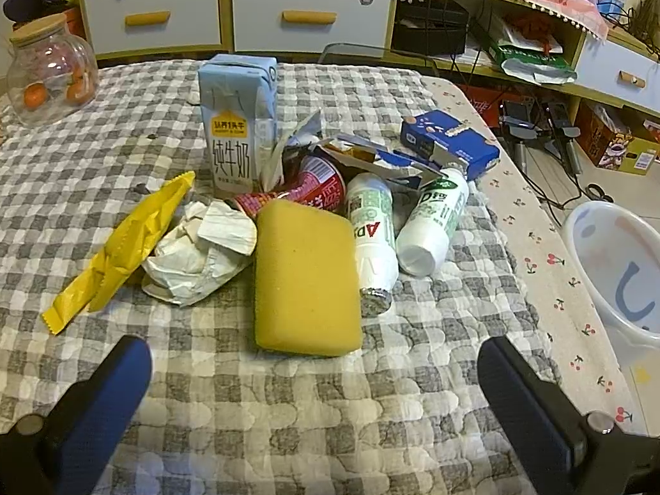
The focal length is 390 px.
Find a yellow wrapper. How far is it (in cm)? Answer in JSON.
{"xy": [131, 242], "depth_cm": 21.9}
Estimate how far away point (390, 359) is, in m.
0.232
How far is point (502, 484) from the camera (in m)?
0.169
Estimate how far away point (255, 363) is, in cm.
22.8
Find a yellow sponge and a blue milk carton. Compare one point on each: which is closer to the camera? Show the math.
Yellow sponge: at (305, 268), depth: about 21.6 cm
Blue milk carton: at (234, 86), depth: about 25.1 cm
Depths: 21.6 < 25.1
Closer: yellow sponge
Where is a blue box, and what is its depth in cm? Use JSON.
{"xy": [444, 141], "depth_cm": 36.0}
